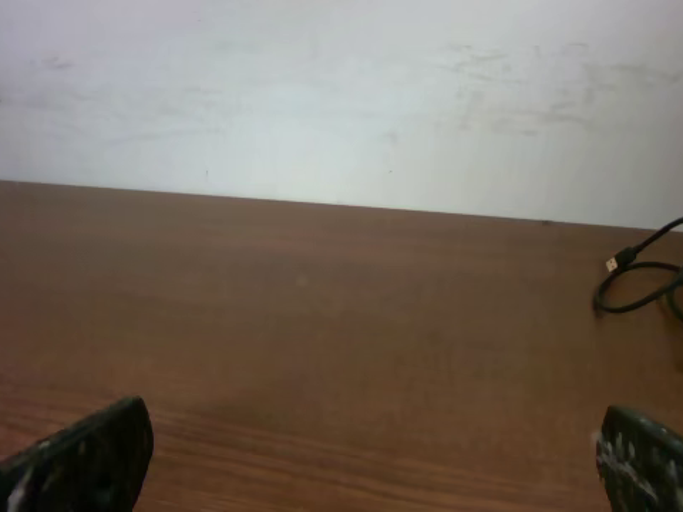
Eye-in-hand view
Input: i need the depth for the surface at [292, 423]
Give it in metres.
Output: 0.313 m from the camera.
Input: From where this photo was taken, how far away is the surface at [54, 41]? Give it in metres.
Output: About 0.633 m from the camera.
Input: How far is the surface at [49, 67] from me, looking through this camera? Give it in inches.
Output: Roughly 25.7 in.
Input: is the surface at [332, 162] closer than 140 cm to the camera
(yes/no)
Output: yes
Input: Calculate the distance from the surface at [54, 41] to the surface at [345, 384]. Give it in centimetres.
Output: ~60.7 cm
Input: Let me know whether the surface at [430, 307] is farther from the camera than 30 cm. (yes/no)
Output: yes
